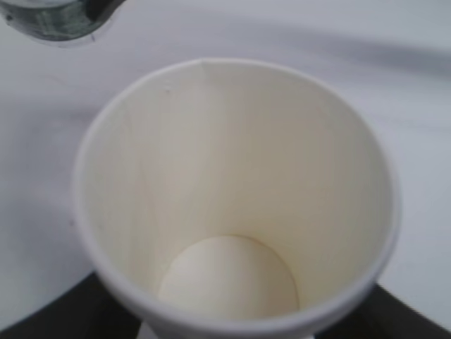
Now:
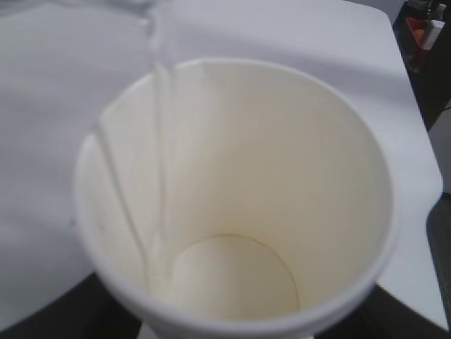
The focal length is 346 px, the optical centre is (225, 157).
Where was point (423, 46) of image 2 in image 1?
out of view
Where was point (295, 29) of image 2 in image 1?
[365, 17]
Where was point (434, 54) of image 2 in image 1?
out of view
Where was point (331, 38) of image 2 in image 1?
[404, 23]
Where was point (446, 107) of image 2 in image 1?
out of view
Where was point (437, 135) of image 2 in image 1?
out of view
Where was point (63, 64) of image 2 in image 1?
[149, 59]
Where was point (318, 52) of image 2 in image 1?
[390, 37]
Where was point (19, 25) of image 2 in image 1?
[110, 30]
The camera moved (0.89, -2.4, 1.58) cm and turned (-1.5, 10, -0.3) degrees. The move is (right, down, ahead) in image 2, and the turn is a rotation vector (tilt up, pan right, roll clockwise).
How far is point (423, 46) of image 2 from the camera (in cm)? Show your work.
Match in image 1: out of view, so can't triangulate
Depth ≈ 155.3 cm
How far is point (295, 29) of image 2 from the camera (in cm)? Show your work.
Match in image 1: (365, 17)
Lens distortion: small
Corrected for the turn = (365, 17) rotated by (1.5, -10, 0.3) degrees = (301, 15)
Shift in y = 15 − 29 = -14 px
Pixels from centre = 15 − 157 = -142 px
Depth = (focal length × move down − pixels from centre × move ahead) / shift = (346 × (-2.4) − (-142) × 1.58) / (-14) = (-830.4 − (-224.36)) / (-14) = -606.04 / (-14) = 43.3 cm
